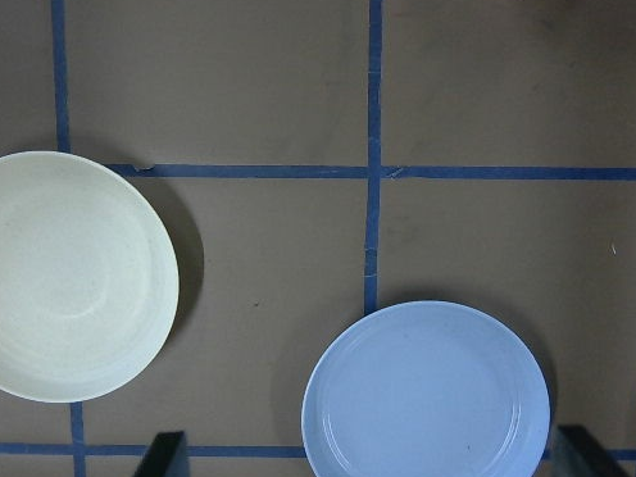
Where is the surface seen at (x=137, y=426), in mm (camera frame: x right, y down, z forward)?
(-154, 160, 513)

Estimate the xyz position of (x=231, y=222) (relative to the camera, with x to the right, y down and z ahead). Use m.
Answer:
(-0.070, -0.013, 0.483)

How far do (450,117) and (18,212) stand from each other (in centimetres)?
35.0

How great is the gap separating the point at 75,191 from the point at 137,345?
13.3 centimetres

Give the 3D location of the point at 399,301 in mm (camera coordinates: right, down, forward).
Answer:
(67, 52, 494)

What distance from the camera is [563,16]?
1.487 feet

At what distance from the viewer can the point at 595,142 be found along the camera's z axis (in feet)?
1.539

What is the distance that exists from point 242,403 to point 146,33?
0.310 metres

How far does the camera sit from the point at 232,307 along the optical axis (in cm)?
49.5

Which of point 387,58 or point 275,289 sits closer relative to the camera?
point 387,58

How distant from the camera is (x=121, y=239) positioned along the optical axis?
0.478 meters

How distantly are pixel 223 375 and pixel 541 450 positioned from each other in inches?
10.55

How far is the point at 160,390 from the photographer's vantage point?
0.508 metres

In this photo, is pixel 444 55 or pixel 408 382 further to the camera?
pixel 408 382

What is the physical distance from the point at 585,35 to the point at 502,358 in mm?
264

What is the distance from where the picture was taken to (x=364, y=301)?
49.4cm

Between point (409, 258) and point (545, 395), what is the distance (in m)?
0.155

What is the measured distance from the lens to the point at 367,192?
0.478 meters

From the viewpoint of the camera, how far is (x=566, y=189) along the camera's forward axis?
18.72 inches

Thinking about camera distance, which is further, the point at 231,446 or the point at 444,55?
the point at 231,446

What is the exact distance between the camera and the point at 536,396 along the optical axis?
0.487 meters
